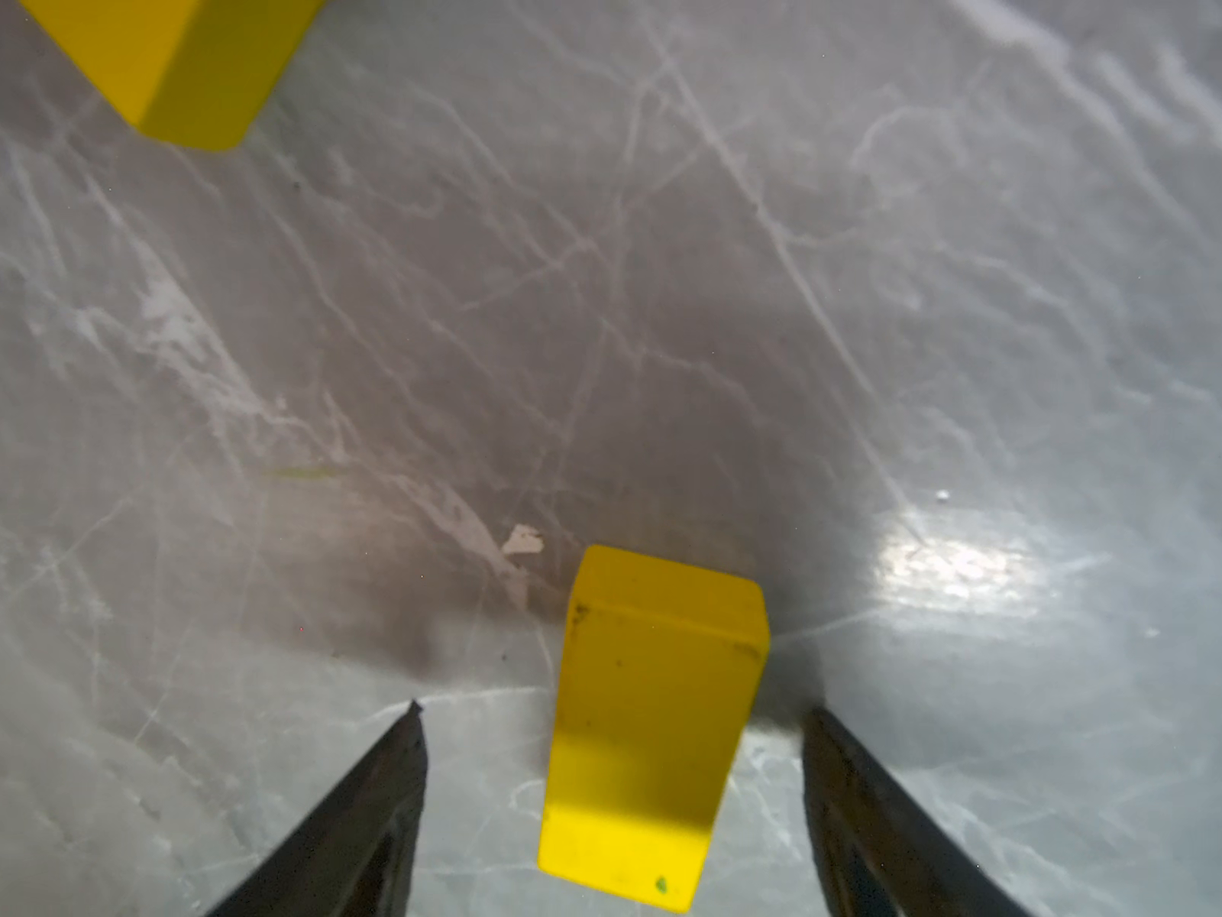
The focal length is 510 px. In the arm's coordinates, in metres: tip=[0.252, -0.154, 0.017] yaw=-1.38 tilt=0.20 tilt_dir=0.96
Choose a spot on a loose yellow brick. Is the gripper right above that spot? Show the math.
Loose yellow brick: at (651, 714)
Where the gripper would land: (619, 741)
Offset right in the picture ≈ 0.007 m
Offset up in the picture ≈ 0.015 m
Picture right, in the arm's axes = (cos(yaw), sin(yaw)) = (cos(-1.38), sin(-1.38)) = (0.190, -0.982)
Picture up, in the arm's axes = (-sin(yaw), cos(yaw)) = (0.982, 0.190)
Move = offset right × picture right + offset up × picture up = 0.007 × (0.190, -0.982) + 0.015 × (0.982, 0.190) = (0.016, -0.004) m
Target = tip + move = (0.252, -0.154) + (0.016, -0.004) = (0.268, -0.158) m
Distance to move = √(0.016² + (-0.004)²) = 0.016 m
Lined up (within 0.02 m)? 0.016 < 0.02, so yes
